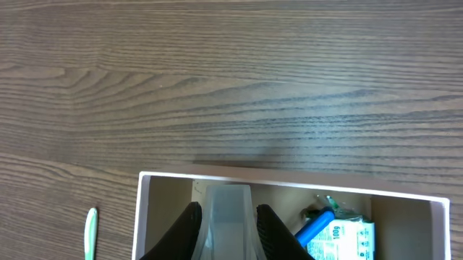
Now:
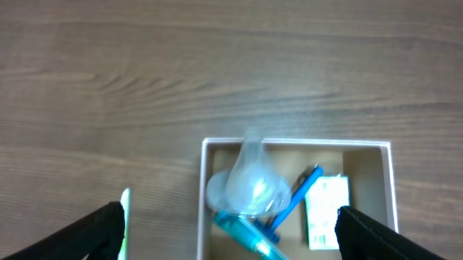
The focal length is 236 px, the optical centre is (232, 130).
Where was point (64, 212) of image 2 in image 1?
[35, 226]
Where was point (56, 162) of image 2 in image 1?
[28, 169]
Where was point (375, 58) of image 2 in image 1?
[438, 33]
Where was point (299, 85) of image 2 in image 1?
[312, 78]
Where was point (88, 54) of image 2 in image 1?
[59, 45]
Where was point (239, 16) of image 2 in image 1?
out of view
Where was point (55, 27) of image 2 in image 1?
[26, 15]
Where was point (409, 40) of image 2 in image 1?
out of view
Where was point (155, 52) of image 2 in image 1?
[129, 39]
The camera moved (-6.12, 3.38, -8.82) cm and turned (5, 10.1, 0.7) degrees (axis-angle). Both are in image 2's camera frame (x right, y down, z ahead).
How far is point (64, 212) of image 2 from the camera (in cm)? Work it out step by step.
Same point in image 1: (35, 226)
Lens distortion: small
Without the rotation = (35, 226) rotated by (-5, -10.1, -0.7) degrees = (-60, 277)
Parallax in x = -60 - 64 = -124 px
Pixels from centre = -60 - 232 = -292 px
Depth = (focal length * move right - pixels from centre * move ahead) / parallax = (236 * (-6.12) - (-292) * (-8.82)) / (-124) = (-1444.32 - 2575.44) / (-124) = -4019.76 / (-124) = 32.4 cm
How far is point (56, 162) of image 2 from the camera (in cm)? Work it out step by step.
Same point in image 1: (28, 169)
Lens distortion: small
Without the rotation = (28, 169) rotated by (-5, -10.1, -0.7) degrees = (-64, 204)
Parallax in x = -64 - 56 = -120 px
Pixels from centre = -64 - 232 = -296 px
Depth = (focal length * move right - pixels from centre * move ahead) / parallax = (236 * (-6.12) - (-296) * (-8.82)) / (-120) = (-1444.32 - 2610.72) / (-120) = -4055.04 / (-120) = 33.8 cm
